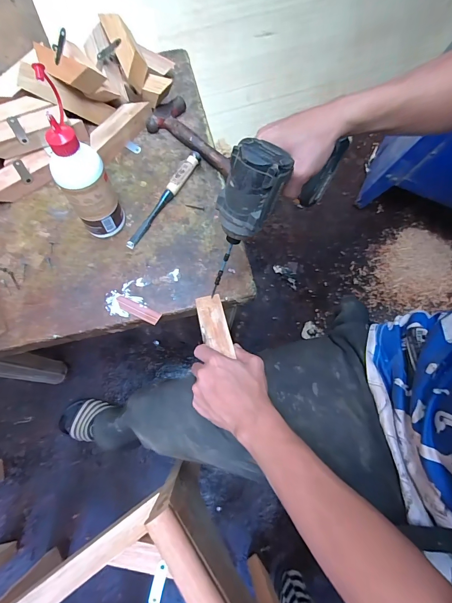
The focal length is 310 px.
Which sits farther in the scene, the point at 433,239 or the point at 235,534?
the point at 433,239

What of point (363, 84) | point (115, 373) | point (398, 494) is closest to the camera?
point (398, 494)

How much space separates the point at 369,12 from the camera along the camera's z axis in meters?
1.190

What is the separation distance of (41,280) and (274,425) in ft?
1.427

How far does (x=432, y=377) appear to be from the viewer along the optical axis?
1.183 feet

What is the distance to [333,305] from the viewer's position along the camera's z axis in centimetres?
108.5

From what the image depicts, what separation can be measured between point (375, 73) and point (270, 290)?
106.4 cm

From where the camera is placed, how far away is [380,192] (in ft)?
3.797

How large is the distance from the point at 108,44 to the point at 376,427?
798 mm

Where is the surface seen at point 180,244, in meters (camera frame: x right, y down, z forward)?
(-0.081, -0.101, 0.542)

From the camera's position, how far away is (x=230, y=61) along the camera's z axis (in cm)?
111.8

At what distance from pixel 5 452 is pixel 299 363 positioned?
3.157 ft

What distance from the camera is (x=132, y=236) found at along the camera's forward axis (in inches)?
21.24

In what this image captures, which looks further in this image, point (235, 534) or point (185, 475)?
point (235, 534)

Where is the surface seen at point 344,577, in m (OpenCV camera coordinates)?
(0.093, 0.218, 0.249)

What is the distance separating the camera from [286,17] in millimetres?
1121

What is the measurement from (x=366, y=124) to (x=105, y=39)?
54.9 cm

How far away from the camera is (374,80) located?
53.68 inches

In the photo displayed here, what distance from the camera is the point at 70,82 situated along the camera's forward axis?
1.713ft

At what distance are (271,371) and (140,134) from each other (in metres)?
0.525

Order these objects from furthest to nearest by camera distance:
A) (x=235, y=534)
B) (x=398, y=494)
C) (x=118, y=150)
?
(x=235, y=534), (x=118, y=150), (x=398, y=494)

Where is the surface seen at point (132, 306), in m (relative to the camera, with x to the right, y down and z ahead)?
(-0.154, 0.008, 0.499)
